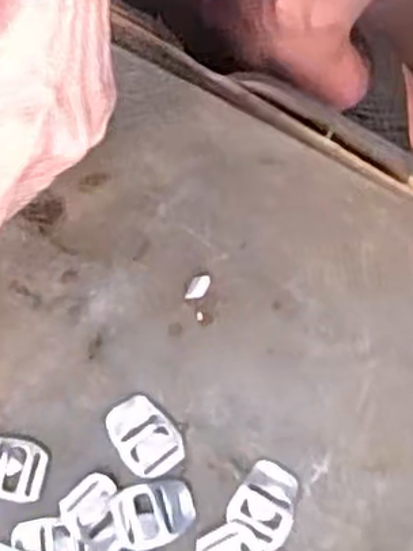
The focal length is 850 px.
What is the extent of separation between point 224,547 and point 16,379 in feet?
0.426

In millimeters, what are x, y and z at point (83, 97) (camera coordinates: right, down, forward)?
(-42, -61, 286)

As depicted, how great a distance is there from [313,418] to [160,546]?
0.098 m

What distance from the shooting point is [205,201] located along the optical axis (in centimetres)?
45.0

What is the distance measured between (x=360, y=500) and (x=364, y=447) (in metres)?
0.026

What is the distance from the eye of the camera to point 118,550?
40.9 centimetres

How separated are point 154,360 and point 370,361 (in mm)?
110

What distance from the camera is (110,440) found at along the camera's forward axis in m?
0.421

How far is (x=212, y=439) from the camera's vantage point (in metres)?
0.429

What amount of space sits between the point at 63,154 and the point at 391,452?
0.807 feet

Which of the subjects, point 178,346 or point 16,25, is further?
point 178,346

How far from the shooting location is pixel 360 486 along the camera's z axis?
1.425 feet

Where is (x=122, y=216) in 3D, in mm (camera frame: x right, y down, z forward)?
(-44, -31, 445)

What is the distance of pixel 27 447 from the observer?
414 millimetres

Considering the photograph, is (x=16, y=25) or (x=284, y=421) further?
(x=284, y=421)

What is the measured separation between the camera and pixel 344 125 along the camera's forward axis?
48.1 cm

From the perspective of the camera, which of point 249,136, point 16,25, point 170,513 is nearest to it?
point 16,25

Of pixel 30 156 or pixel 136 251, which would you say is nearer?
pixel 30 156

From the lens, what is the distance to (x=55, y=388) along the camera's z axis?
0.424m

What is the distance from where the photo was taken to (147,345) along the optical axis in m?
0.435

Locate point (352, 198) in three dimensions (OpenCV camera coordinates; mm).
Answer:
(77, -41, 460)

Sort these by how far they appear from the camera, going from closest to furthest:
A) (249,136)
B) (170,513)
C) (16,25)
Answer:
(16,25) → (170,513) → (249,136)

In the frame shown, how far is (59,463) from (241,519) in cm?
9.2
